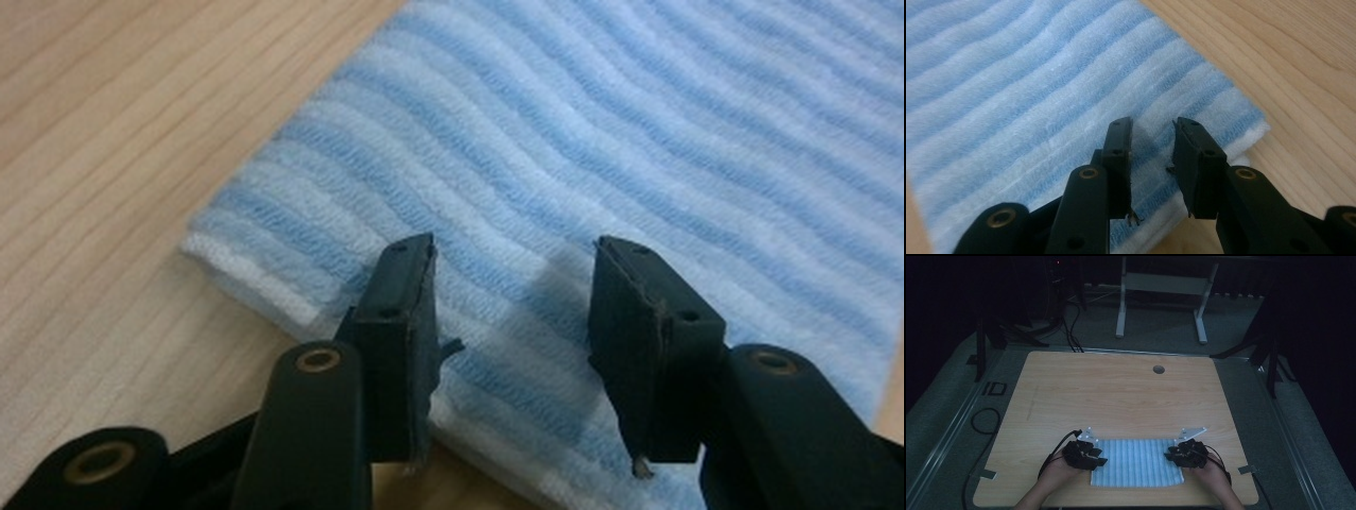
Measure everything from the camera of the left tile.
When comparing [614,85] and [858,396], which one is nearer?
[858,396]

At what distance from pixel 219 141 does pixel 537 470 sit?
4.06 inches

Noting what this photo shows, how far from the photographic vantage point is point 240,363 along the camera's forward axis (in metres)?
0.108

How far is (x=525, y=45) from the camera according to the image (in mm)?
142

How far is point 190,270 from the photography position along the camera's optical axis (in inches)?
4.42

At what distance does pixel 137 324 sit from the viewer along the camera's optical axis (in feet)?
0.350

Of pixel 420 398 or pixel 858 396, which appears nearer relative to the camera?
pixel 420 398

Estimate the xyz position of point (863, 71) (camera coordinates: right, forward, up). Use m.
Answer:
(0.139, 0.166, 0.062)

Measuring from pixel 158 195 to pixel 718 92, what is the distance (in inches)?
6.17

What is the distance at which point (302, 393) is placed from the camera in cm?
6.4

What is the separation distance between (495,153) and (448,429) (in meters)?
0.062

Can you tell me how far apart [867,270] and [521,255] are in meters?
0.106

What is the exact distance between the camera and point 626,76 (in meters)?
0.149

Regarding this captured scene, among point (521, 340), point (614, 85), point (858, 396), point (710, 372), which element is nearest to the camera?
point (710, 372)

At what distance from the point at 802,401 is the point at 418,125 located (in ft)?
0.325

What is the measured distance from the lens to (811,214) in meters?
0.141

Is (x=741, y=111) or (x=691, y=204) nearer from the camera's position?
(x=691, y=204)

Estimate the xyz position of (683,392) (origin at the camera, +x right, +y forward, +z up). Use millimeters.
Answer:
(34, 73, -20)

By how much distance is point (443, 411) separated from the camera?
0.093 meters

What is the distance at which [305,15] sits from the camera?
140mm

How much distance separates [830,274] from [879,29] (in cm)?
10.3

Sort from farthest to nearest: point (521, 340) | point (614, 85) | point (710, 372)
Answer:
point (614, 85) > point (521, 340) > point (710, 372)

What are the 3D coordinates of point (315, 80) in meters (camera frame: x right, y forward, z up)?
(-0.036, 0.134, 0.046)
